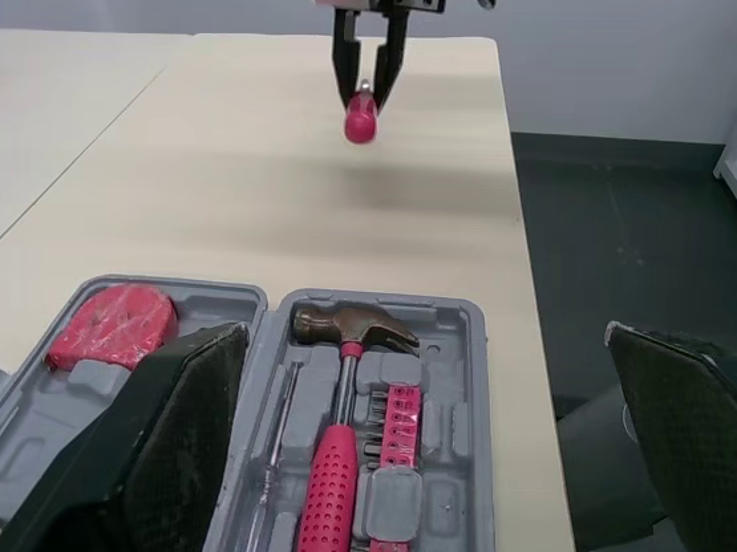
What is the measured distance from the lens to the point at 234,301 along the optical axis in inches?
12.63

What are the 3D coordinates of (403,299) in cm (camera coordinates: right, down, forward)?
(2.0, 1.4, 30.8)

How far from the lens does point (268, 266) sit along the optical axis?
36.4 centimetres

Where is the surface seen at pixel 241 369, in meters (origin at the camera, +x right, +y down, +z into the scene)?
(-0.023, 0.017, 0.097)

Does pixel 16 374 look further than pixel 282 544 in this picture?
Yes

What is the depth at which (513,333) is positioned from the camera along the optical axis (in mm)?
314

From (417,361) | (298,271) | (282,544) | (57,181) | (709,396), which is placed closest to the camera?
(709,396)

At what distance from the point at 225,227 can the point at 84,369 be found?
0.491ft

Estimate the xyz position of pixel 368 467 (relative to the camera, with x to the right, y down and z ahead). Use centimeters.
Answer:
(0.0, 8.9, 24.0)

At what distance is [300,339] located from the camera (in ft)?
0.992

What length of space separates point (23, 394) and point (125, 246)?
0.450ft

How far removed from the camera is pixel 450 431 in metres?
0.252

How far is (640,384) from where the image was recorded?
0.288 ft

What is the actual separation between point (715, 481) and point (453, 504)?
18.1 cm

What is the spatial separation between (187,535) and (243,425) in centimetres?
18.8

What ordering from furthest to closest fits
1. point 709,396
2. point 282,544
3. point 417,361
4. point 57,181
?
point 57,181 > point 417,361 > point 282,544 > point 709,396

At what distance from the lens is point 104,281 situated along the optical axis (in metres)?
0.332

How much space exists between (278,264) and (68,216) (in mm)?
183

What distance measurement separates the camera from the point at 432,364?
28.5 cm

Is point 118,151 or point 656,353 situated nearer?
point 656,353

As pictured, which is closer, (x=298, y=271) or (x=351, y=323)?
(x=351, y=323)

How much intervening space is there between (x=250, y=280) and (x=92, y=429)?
29.3 cm

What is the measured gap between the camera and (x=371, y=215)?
40.2cm
